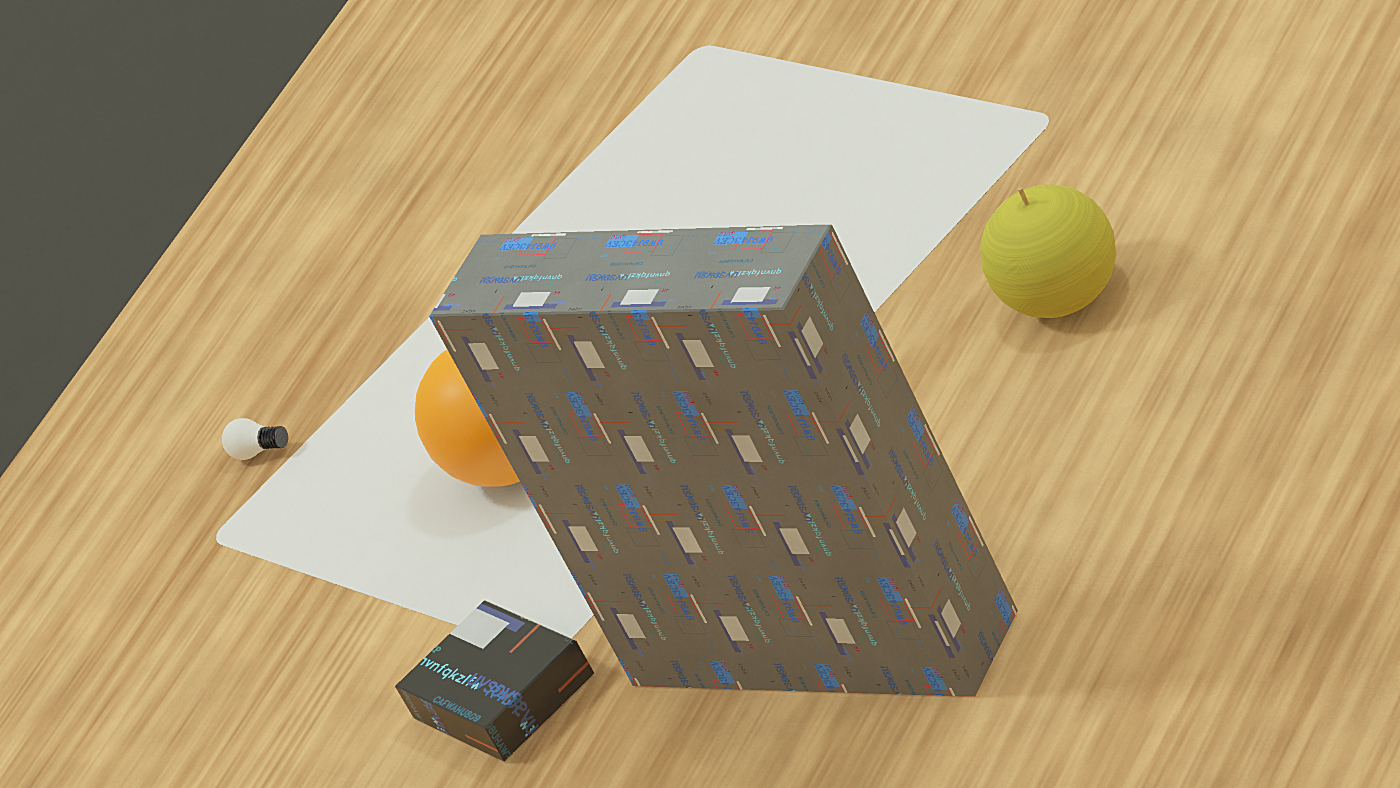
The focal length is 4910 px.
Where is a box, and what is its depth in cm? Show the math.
Location: (494, 680)
Endpoints: (441, 731), (547, 628)
Size in pixels = sqrt((547 - 441)^2 + (731 - 628)^2) = 148 px
Physical size: about 7.0 cm
Depth = focal length * physical size / size in pixels = 4910 * 7.0 / 148 = 232.2 cm
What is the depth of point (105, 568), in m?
2.567
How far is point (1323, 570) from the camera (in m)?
2.194
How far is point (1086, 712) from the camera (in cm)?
218.4
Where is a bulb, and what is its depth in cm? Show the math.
Location: (251, 438)
Endpoints: (222, 439), (287, 439)
Size in pixels = 287 - 222 = 65 px
Physical size: about 3.5 cm
Depth = focal length * physical size / size in pixels = 4910 * 3.5 / 65 = 264.4 cm
